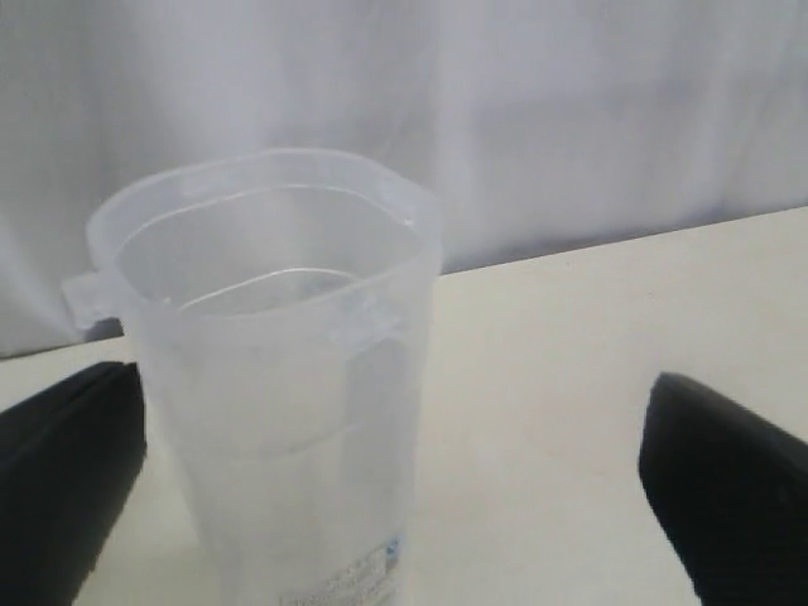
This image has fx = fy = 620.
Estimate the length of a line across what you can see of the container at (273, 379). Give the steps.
Actual size: about 12.5 cm
Opposite edges: (219, 577), (274, 150)
Size in pixels = sqrt((274 - 219)^2 + (577 - 150)^2) = 431 px
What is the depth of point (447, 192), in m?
0.402
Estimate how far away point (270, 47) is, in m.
0.316
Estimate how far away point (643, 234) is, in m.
0.494
